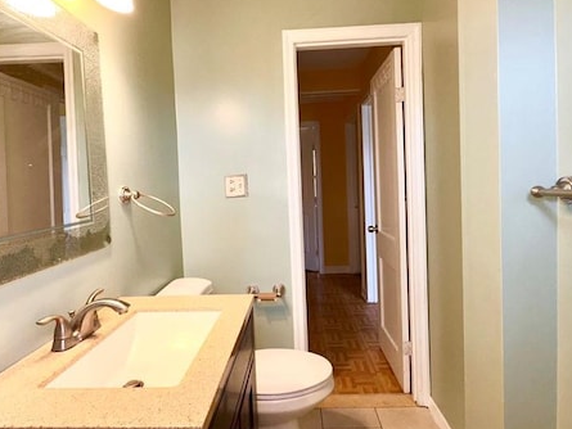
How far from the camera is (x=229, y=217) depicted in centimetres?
197

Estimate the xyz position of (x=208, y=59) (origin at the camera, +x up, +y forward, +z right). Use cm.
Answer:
(86, 189, -43)

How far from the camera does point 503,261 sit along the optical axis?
102 cm

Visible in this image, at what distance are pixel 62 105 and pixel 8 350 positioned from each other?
64 centimetres

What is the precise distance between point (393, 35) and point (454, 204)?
37.9 inches

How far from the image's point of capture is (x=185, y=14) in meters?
1.88

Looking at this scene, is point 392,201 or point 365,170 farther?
point 365,170

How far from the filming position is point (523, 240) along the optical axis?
1008 millimetres

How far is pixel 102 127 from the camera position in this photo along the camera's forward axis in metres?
1.19

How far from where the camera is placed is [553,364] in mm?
1039

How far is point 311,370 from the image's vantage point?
5.00 ft

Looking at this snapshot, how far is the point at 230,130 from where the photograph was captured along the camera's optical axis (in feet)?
6.31

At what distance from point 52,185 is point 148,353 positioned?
1.82ft

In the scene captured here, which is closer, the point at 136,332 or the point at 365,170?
the point at 136,332

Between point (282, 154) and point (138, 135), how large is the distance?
75 centimetres

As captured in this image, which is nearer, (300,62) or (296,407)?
(296,407)

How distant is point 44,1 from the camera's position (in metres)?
0.91

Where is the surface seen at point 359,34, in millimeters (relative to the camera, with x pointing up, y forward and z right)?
(966, 1831, 389)

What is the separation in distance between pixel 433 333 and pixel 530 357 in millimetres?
886

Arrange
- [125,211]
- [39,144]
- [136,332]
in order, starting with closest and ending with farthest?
[39,144]
[136,332]
[125,211]

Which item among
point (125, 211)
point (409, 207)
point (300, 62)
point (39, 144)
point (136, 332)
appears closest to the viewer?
point (39, 144)

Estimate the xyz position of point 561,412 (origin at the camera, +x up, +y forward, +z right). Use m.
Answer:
(-0.56, 1.05, 0.78)

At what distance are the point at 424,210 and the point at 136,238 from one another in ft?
4.68
